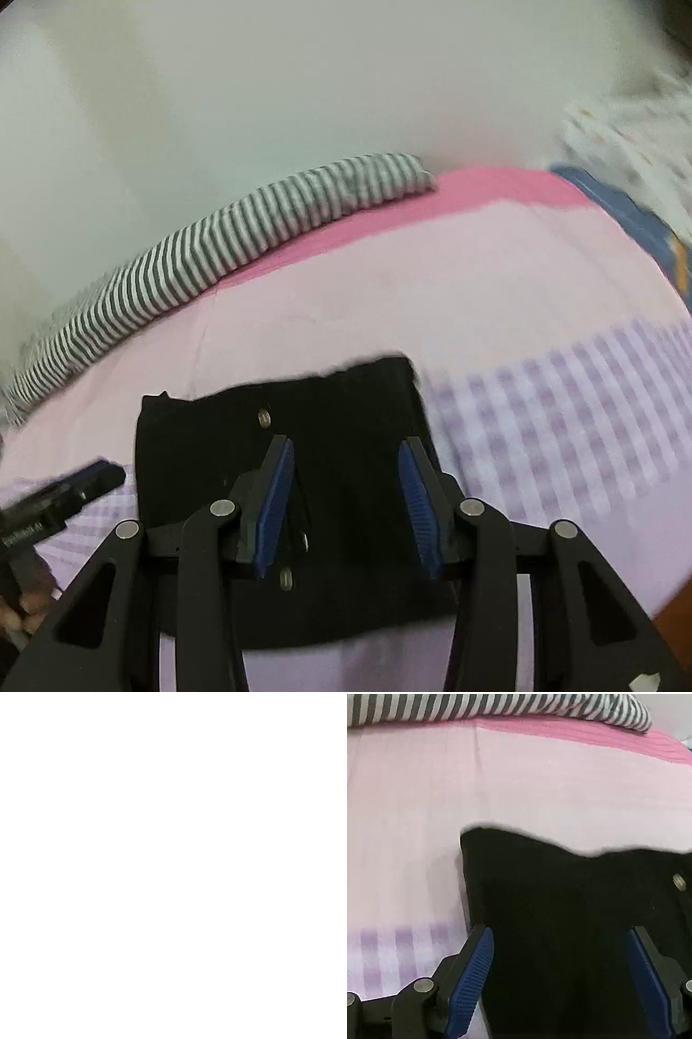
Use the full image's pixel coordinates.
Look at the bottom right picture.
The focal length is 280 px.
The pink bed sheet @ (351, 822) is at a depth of 7.9 inches.
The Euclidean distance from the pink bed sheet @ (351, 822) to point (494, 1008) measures 7.0 inches.
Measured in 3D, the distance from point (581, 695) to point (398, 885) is 14.3 inches.
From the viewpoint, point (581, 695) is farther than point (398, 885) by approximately 6.7 inches.
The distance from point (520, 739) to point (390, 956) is 11.3 inches.
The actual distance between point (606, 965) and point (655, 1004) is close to 4.0 inches.
